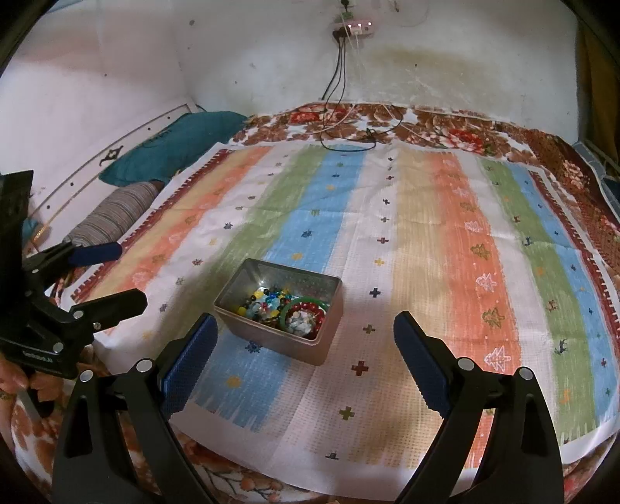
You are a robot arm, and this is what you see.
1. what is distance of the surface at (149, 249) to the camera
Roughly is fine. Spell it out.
four hundred eighty-nine millimetres
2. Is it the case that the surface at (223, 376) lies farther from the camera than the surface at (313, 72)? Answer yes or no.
no
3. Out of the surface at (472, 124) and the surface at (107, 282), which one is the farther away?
the surface at (472, 124)
